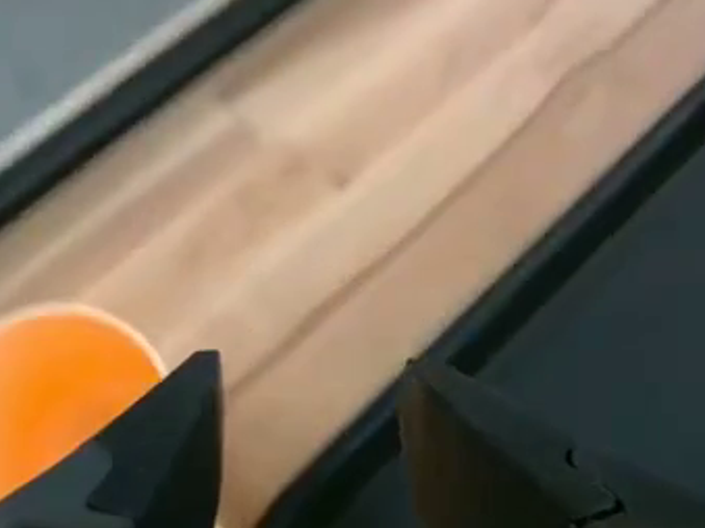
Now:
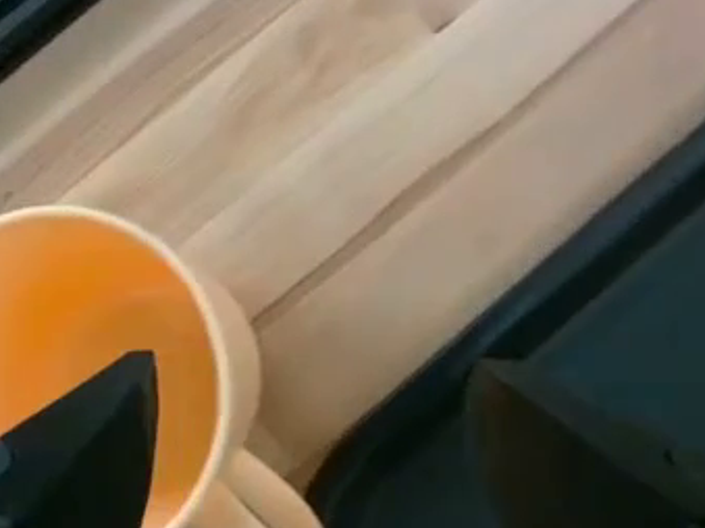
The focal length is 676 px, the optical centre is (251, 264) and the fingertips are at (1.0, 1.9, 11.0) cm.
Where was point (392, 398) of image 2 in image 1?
[313, 466]
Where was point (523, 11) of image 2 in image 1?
[401, 175]
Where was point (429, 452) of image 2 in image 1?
[344, 507]
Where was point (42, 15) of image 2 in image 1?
[40, 180]
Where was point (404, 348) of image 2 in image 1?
[322, 429]
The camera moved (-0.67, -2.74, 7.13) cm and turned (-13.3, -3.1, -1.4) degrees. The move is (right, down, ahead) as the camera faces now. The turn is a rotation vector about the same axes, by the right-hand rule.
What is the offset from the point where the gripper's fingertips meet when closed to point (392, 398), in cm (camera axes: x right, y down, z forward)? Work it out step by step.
In image 1: (313, 466)
Lens distortion: small
With the camera's turn undone = (313, 466) rotated by (13.3, 3.1, 1.4) degrees = (344, 306)
Disparity in y = 306 - 398 = -92 px
Pixels from centre = 306 - 264 = 42 px
Depth = (focal length · move down - pixels from centre · move ahead) / disparity = (676 · (-2.74) - 42 · 7.13) / (-92) = (-1852.24 - 299.46) / (-92) = -2151.7 / (-92) = 23.4 cm
Right of the camera = (x - centre x) · depth / focal length = (392 - 251) · 23.4 / 676 = 4.9 cm
Down from the camera = (y - centre y) · depth / focal length = (398 - 264) · 23.4 / 676 = 4.6 cm
From the fingertips = (right, down, depth) - fingertips = (4.9, 4.6, 23.4) - (1.0, 1.9, 11.0) = (3.9, 2.7, 12.4) cm
Between the fingers? no
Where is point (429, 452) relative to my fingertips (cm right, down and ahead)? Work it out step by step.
In image 1: (344, 507)
Lens distortion: small
With the camera's turn undone = (344, 507) rotated by (13.3, 3.1, 1.4) degrees = (372, 344)
Disparity in y = 344 - 452 = -108 px
Pixels from centre = 344 - 264 = 80 px
Depth = (focal length · move down - pixels from centre · move ahead) / disparity = (676 · (-2.74) - 80 · 7.13) / (-108) = (-1852.24 - 570.4) / (-108) = -2422.64 / (-108) = 22.4 cm
Right of the camera = (x - centre x) · depth / focal length = (429 - 251) · 22.4 / 676 = 5.9 cm
Down from the camera = (y - centre y) · depth / focal length = (452 - 264) · 22.4 / 676 = 6.2 cm
From the fingertips = (right, down, depth) - fingertips = (5.9, 6.2, 22.4) - (1.0, 1.9, 11.0) = (4.9, 4.3, 11.4) cm
Between the fingers? no
